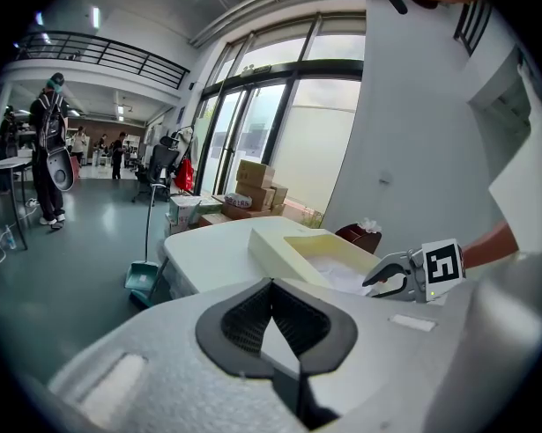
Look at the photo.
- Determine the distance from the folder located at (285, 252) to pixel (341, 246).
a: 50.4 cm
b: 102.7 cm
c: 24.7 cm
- c
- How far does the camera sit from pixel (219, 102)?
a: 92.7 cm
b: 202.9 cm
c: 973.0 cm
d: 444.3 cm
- b
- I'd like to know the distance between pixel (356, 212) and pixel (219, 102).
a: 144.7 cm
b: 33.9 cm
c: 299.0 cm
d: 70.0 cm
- c
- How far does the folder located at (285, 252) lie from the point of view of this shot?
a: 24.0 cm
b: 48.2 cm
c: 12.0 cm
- a
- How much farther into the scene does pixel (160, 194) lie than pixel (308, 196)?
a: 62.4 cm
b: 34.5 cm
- a
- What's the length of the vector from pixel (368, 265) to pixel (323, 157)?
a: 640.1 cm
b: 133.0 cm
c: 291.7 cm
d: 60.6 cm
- b
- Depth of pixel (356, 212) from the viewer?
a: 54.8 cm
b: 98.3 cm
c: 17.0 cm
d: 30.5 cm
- b
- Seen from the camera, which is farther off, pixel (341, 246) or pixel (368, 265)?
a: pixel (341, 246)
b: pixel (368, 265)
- a
